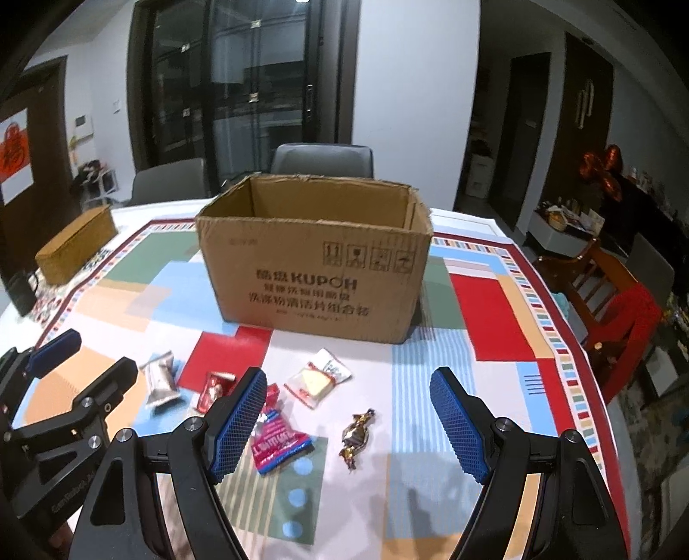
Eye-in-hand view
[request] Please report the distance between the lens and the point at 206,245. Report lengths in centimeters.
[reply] Close to 24.1 centimeters.
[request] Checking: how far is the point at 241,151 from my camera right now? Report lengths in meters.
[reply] The point at 241,151 sits about 1.361 meters away.
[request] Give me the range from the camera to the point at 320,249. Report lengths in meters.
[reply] Maybe 0.230 meters.
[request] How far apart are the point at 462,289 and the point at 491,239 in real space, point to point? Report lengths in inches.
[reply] I'd say 10.0 inches.
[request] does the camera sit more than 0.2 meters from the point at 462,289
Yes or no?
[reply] Yes
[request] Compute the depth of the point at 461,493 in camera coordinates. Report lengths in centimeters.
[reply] Somewhere near 17.6 centimeters.
